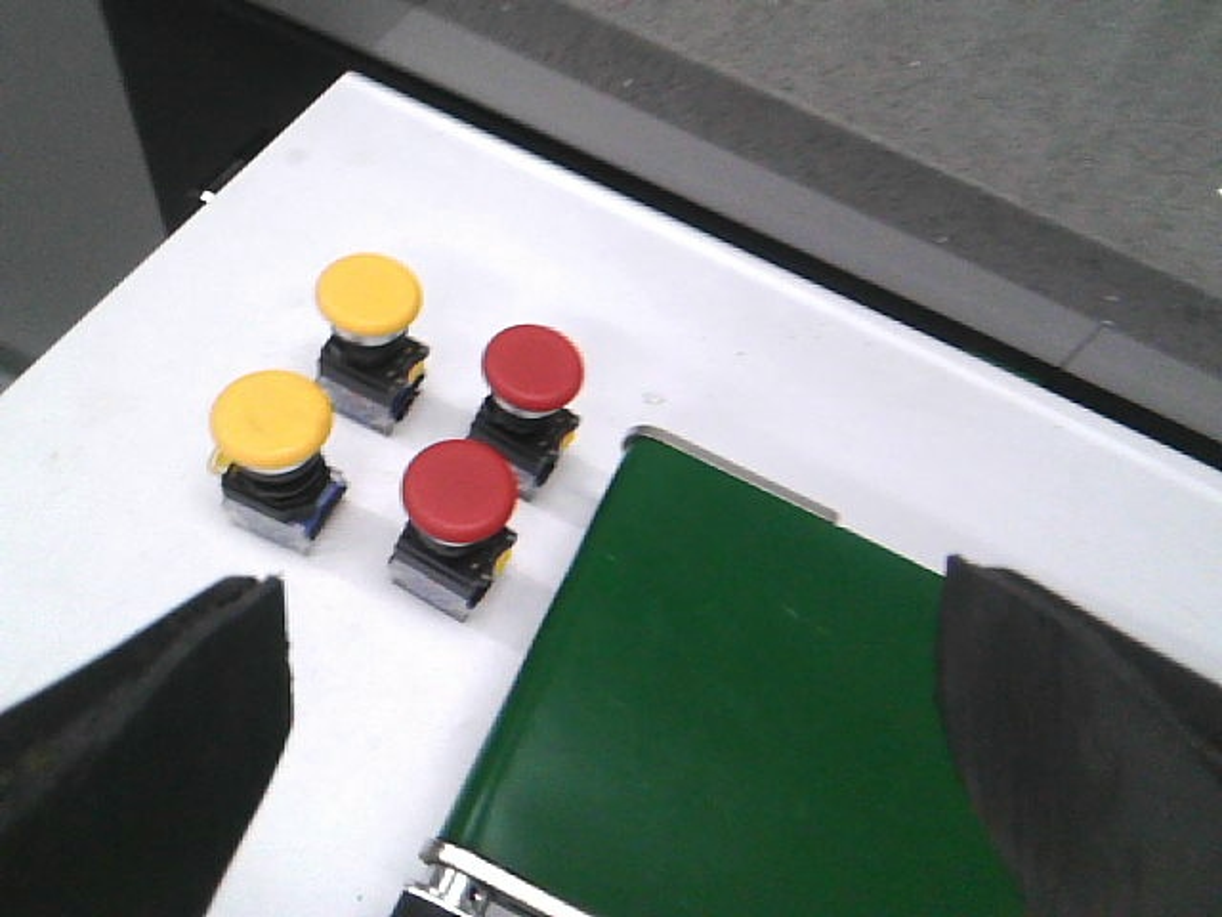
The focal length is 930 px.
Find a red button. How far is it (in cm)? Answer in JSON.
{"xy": [461, 488], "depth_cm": 30.6}
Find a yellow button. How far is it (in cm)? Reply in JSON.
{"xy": [371, 297], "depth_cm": 34.1}
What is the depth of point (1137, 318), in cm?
43.4
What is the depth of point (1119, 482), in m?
0.46
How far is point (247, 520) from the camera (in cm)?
34.9
